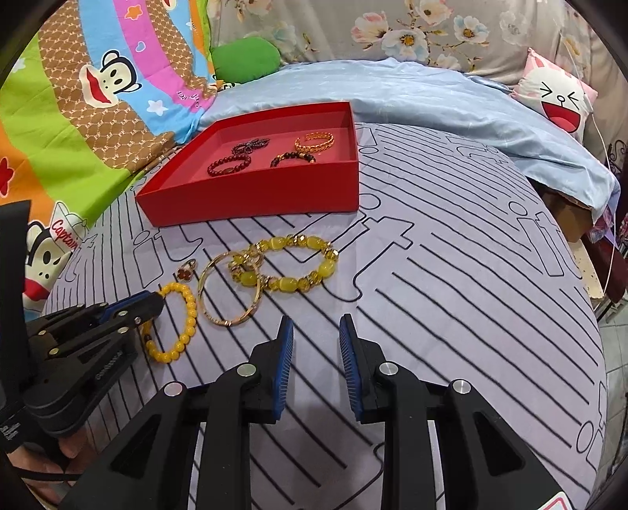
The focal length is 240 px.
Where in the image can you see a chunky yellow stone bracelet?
(291,263)

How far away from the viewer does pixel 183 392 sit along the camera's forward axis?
0.063 meters

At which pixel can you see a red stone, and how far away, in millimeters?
(185, 273), 191 millimeters

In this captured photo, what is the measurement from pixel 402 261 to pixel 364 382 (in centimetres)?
11.8

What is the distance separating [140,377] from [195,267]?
108mm

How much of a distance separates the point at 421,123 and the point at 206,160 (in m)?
0.395

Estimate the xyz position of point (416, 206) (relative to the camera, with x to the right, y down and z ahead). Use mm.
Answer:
(95, -55, 211)

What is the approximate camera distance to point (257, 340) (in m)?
0.150

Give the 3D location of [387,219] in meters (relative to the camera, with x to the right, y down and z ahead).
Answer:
(0.063, -0.039, 0.203)

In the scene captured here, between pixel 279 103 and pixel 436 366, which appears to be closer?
pixel 436 366

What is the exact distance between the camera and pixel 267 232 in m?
0.211

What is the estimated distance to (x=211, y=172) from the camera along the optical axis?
303 mm

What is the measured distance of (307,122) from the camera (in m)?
0.357

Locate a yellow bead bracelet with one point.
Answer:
(188, 327)

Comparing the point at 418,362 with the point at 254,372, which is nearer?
the point at 254,372

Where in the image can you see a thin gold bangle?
[230,292]

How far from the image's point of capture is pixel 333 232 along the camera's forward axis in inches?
7.90

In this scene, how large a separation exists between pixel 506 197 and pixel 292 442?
0.307 meters

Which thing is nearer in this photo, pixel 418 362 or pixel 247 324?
pixel 418 362

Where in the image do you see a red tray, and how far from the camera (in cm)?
(251, 196), 20.5 cm

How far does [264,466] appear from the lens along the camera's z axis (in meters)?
0.097

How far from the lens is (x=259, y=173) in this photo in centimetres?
18.5
